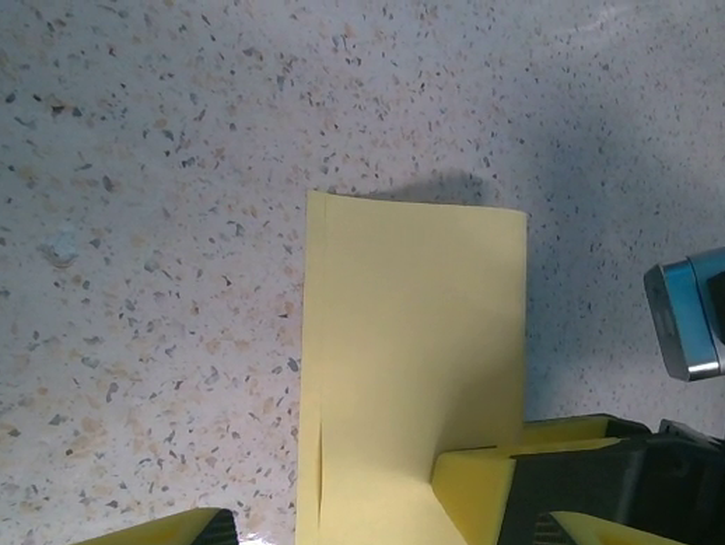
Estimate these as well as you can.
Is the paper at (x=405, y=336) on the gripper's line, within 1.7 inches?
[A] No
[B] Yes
B
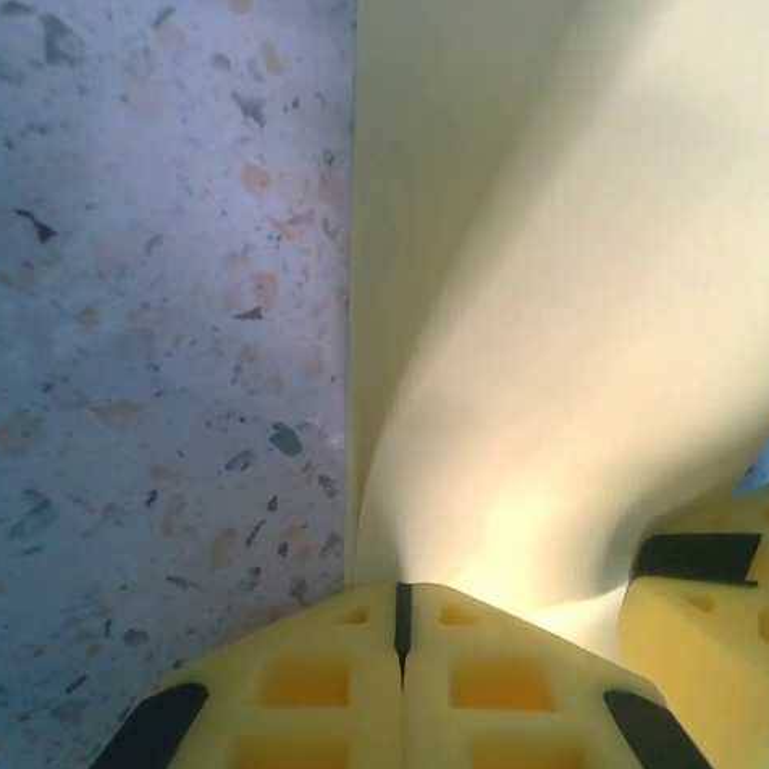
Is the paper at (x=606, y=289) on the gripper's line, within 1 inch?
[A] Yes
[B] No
B
